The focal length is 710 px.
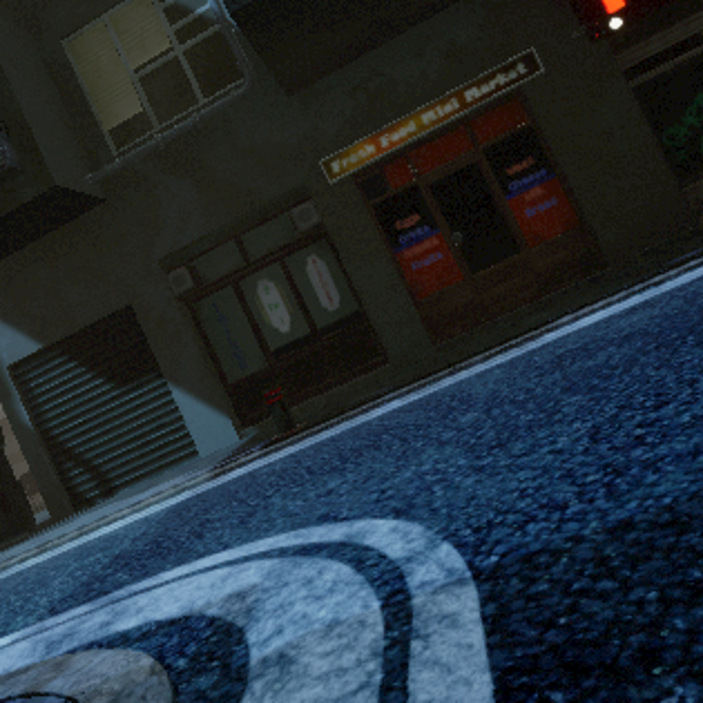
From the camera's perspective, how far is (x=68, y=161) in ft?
30.3

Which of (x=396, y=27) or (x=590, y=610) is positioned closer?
(x=590, y=610)

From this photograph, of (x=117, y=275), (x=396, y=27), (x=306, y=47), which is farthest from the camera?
(x=117, y=275)

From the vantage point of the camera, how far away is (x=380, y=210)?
32.4 feet

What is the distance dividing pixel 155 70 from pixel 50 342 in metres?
4.33

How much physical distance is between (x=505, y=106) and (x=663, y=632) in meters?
9.06

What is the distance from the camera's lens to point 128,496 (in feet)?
30.5

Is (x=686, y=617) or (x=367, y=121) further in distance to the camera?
(x=367, y=121)

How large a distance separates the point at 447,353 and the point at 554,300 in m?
1.72

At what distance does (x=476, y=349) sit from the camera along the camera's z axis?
310 inches

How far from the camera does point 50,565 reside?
635 cm

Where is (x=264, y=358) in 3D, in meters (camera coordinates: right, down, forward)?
(-1.32, 0.08, 10.38)

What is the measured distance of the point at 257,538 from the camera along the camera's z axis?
12.4ft

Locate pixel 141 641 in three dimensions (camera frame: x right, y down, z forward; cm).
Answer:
(-90, 123, 296)

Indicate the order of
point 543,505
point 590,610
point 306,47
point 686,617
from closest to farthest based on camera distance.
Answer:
point 686,617
point 590,610
point 543,505
point 306,47

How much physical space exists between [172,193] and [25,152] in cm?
211

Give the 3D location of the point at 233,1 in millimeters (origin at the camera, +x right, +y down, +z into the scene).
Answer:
(-1164, -3387, 6708)

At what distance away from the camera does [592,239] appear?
9633mm

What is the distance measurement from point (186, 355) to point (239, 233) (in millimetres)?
1942

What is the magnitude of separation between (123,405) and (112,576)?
623 centimetres

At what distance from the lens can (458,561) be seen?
7.51 feet

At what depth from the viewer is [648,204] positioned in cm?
938
